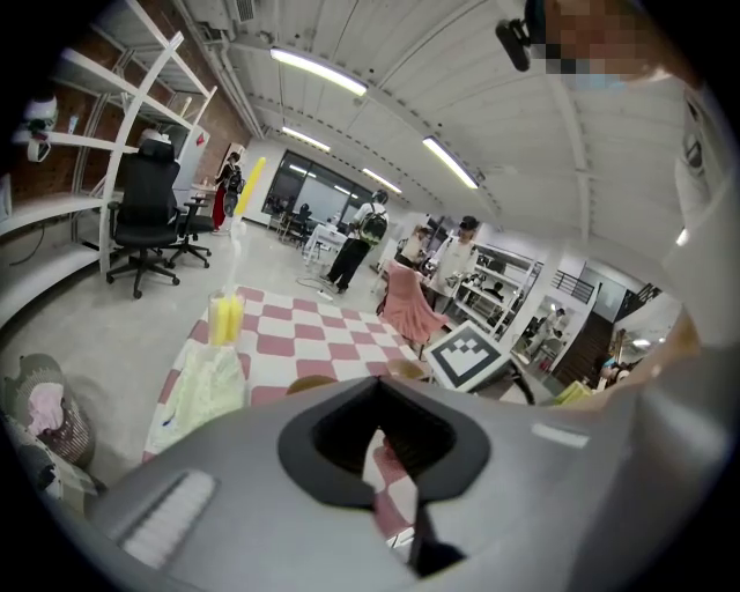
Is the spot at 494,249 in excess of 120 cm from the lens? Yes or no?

yes

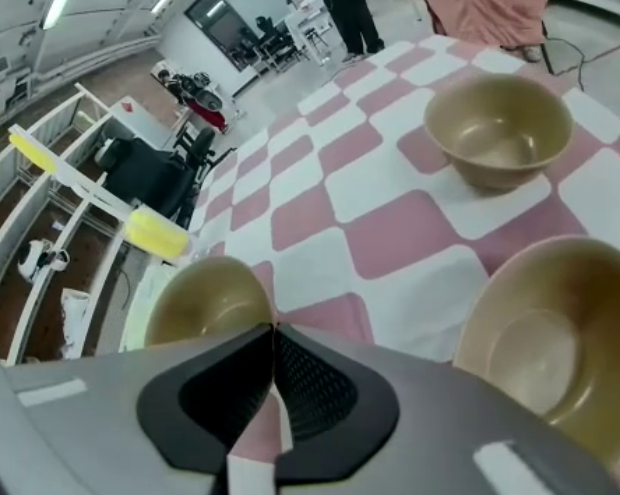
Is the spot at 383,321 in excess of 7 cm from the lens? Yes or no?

yes

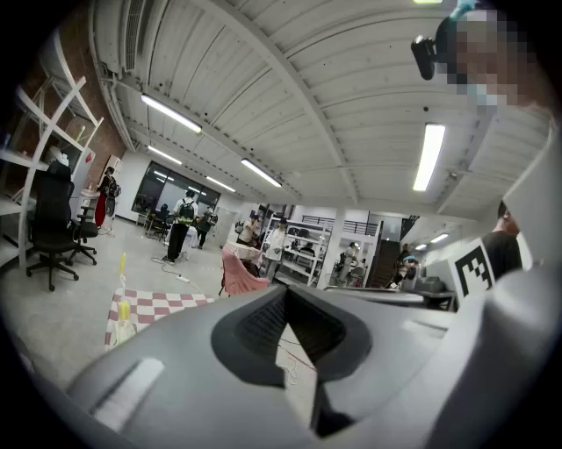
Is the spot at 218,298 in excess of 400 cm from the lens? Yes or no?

no

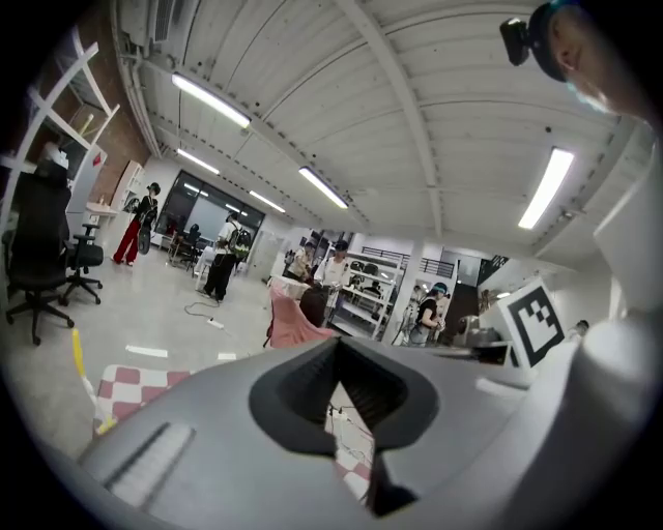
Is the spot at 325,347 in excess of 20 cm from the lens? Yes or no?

no

